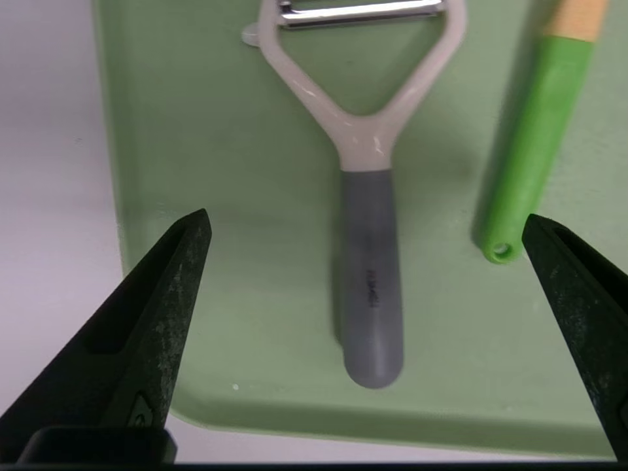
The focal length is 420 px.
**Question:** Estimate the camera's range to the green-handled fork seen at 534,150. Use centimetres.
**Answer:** 13.4 centimetres

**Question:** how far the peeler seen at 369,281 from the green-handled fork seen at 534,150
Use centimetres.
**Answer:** 6.9 centimetres

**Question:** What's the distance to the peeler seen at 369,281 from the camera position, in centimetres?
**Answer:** 14.5 centimetres

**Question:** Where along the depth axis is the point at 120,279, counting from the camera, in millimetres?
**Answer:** 180 millimetres

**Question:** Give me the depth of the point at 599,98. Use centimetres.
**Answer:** 13.8 centimetres

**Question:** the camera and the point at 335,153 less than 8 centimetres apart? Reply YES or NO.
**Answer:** NO

